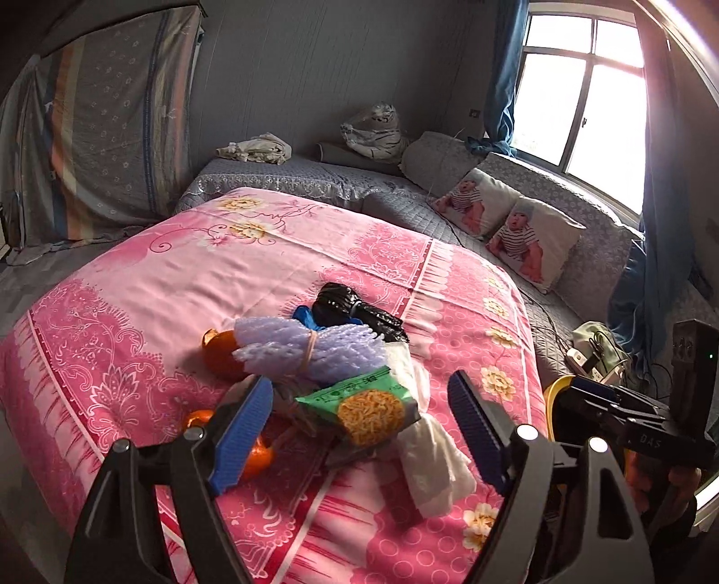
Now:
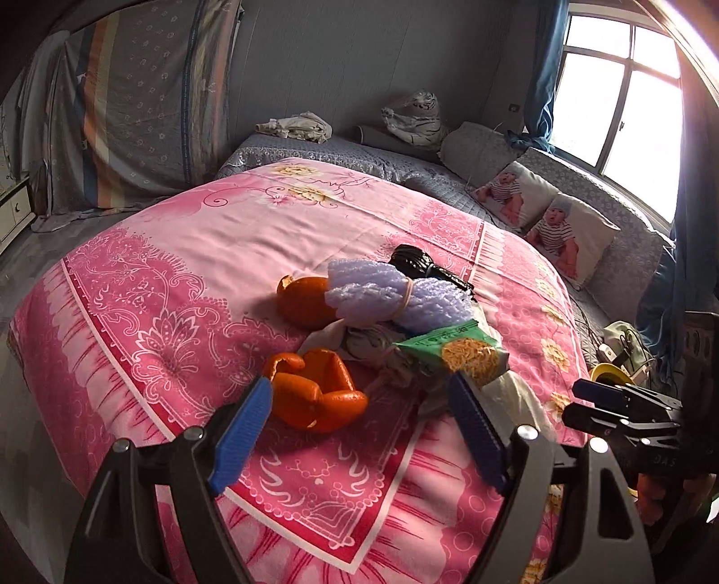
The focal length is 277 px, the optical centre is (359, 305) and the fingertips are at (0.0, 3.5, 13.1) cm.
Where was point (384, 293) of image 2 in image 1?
[285, 350]
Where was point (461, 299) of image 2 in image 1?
[372, 346]
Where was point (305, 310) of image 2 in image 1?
[225, 364]
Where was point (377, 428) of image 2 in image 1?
[289, 476]
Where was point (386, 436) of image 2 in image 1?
[297, 483]
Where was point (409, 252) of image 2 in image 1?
[333, 292]
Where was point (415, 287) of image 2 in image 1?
[319, 340]
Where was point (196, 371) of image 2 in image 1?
[137, 424]
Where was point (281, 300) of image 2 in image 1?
[206, 354]
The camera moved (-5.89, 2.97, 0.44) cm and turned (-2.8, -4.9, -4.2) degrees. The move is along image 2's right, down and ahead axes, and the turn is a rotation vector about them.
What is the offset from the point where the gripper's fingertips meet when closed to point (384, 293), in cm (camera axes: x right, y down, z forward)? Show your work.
Match in image 1: (285, 350)
Lens distortion: small
Without the rotation = (285, 350) rotated by (2.8, 4.9, 4.2) degrees = (308, 331)
Disparity in x = 308 - 384 = -76 px
Pixels from centre = 308 - 359 = -51 px
Depth = (focal length * move right - pixels from centre * move ahead) / disparity = (277 * (-5.89) - (-51) * 0.44) / (-76) = (-1631.53 - (-22.44)) / (-76) = -1609.09 / (-76) = 21.2 cm
Right of the camera = (x - centre x) * depth / focal length = (384 - 359) * 21.2 / 277 = 1.9 cm
Down from the camera = (y - centre y) * depth / focal length = (293 - 305) * 21.2 / 277 = -0.9 cm
From the fingertips = (right, down, depth) - fingertips = (1.9, -0.9, 21.2) - (0.0, 3.5, 13.1) = (1.9, -4.4, 8.1) cm
Between the fingers? no
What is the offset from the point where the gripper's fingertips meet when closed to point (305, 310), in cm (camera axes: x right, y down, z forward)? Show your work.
Match in image 1: (225, 364)
Lens distortion: too large to triangulate
Estimated depth ~ 23.4 cm
Right of the camera = (x - centre x) * depth / focal length = (305 - 359) * 23.4 / 277 = -4.6 cm
Down from the camera = (y - centre y) * depth / focal length = (310 - 305) * 23.4 / 277 = 0.4 cm
From the fingertips = (right, down, depth) - fingertips = (-4.6, 0.4, 23.4) - (0.0, 3.5, 13.1) = (-4.6, -3.1, 10.3) cm
Between the fingers? no
